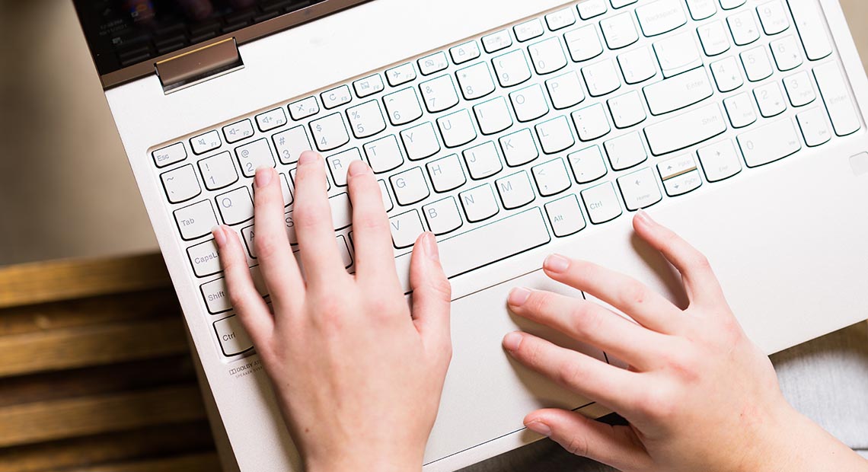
the touchpad at [494, 373] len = 0.10 metres
the laptop hinge at [199, 65] real-world length = 0.04 metres
length estimate for the keyboard key at [685, 129] = 0.04 metres
the spacebar at [485, 244] depth estimate = 0.40 metres
